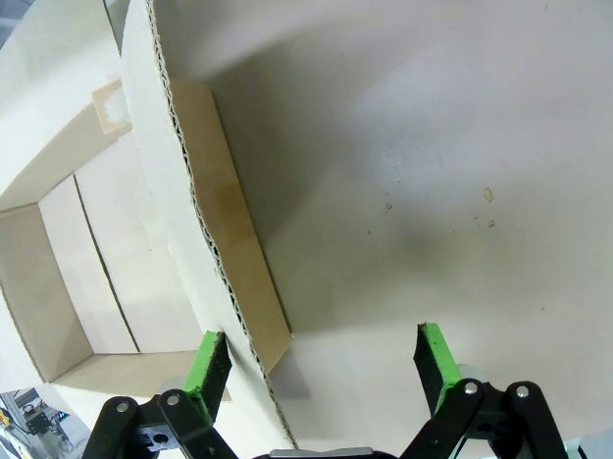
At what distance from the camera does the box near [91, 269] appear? Maybe 39.9cm.
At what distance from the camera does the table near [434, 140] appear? Maybe 24.6cm.
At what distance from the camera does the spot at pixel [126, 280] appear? Maybe 38.1cm.
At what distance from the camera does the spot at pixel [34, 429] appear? Maybe 136.3cm.
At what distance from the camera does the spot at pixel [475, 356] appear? Maybe 27.3cm.
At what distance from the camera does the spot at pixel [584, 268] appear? Maybe 22.5cm.
